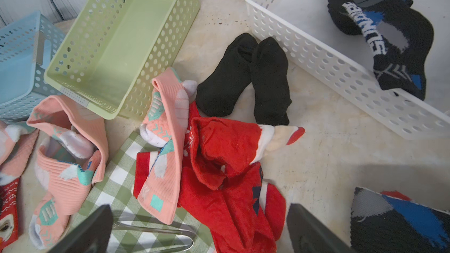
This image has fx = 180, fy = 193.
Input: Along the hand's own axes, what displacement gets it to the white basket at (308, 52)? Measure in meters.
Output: right by 0.144; up by 0.040; forward by 0.186
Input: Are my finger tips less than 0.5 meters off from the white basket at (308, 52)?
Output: Yes.
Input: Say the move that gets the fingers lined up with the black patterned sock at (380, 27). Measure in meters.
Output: right by 0.191; up by 0.072
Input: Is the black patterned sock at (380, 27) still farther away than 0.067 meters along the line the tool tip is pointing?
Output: Yes.
